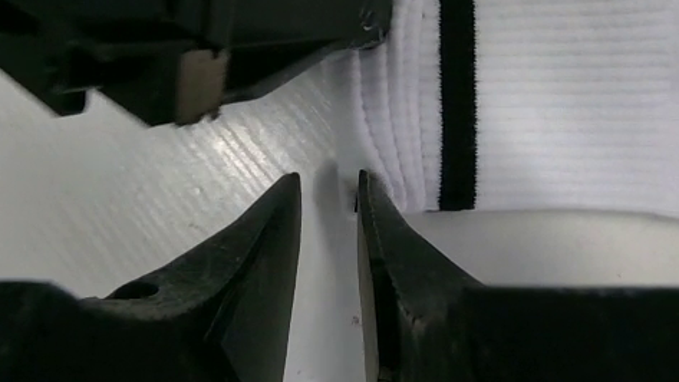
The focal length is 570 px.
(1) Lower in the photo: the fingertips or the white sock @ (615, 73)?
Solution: the fingertips
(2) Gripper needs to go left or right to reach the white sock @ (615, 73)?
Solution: right
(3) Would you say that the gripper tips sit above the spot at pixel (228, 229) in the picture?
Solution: yes
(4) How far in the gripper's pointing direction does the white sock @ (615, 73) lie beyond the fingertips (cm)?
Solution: 2.8
